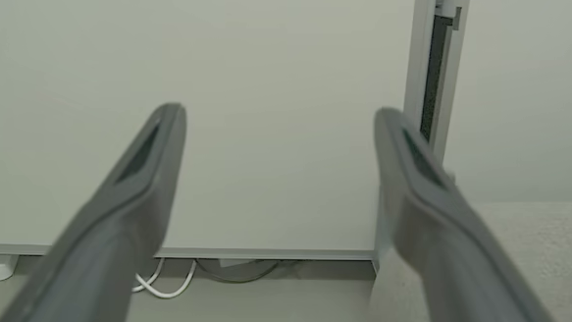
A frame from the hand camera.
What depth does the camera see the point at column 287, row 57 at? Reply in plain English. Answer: About 70.0 centimetres.
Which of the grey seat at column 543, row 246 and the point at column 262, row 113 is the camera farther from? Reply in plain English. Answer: Farther: the point at column 262, row 113
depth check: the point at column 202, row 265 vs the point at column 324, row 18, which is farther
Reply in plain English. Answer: The point at column 202, row 265, I'd say.
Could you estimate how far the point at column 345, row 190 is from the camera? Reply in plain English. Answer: I'd say 80.8 centimetres.
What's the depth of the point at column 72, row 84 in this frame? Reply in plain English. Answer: Somewhere near 71.8 centimetres.
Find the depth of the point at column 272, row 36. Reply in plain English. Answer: Looks like 68.6 centimetres.
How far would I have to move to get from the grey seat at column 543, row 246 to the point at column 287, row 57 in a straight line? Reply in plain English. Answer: About 42.1 centimetres, straight-line.
